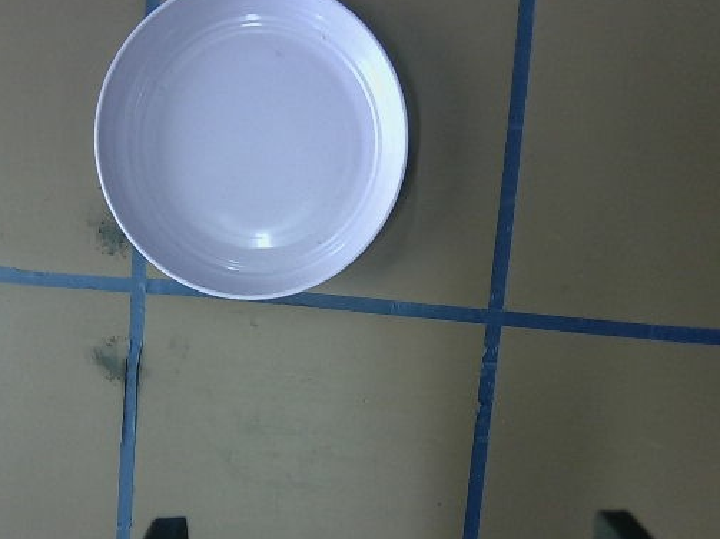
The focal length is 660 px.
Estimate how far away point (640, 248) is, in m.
0.413
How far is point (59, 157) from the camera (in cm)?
44.9
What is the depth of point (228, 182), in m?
0.435
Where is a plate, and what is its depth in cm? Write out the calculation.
Position in the image: (252, 115)
Endpoints: (95, 137), (407, 137)
Apparent size = 407 - 95 = 312 px
Physical size ~ 19.6 cm
Distance = focal length * physical size / apparent size = 660 * 19.6 / 312 = 41.5 cm
